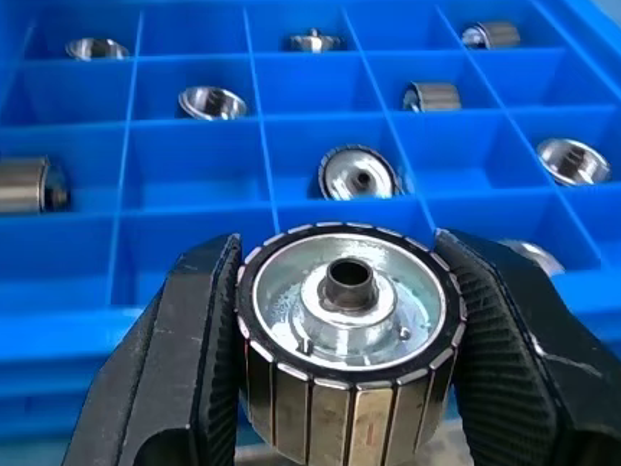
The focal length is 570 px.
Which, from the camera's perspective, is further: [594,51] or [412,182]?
[594,51]

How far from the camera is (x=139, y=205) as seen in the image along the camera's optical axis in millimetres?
232

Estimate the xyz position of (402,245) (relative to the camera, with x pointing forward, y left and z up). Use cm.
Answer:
(9.1, -1.4, -0.2)

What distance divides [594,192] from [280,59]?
0.148m

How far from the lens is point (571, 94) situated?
0.925 ft

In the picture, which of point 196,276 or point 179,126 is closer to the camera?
point 196,276

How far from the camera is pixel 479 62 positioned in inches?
11.30

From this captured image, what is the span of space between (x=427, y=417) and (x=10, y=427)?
0.126 meters

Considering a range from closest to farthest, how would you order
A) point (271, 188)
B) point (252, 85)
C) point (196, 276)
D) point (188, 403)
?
point (188, 403), point (196, 276), point (271, 188), point (252, 85)

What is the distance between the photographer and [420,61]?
28.1 cm

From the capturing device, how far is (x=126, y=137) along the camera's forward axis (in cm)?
22.2

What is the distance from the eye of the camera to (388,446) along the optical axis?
0.081m

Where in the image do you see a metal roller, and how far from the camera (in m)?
(347, 348), 0.076 m

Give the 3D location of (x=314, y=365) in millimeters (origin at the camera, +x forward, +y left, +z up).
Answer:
(74, 0, -17)

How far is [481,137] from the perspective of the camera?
0.259 metres

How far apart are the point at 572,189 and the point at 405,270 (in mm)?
161

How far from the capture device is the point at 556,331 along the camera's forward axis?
0.233 feet

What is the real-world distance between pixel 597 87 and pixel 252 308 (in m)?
0.248
